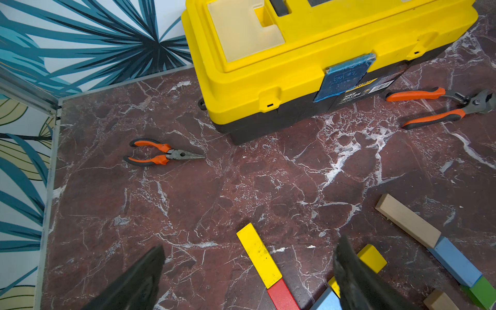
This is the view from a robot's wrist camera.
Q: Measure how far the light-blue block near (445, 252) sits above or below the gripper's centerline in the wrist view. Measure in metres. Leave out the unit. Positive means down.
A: 0.160
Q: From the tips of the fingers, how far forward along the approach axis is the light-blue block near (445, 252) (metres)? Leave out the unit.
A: 0.112
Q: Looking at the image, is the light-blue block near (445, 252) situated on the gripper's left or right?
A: right
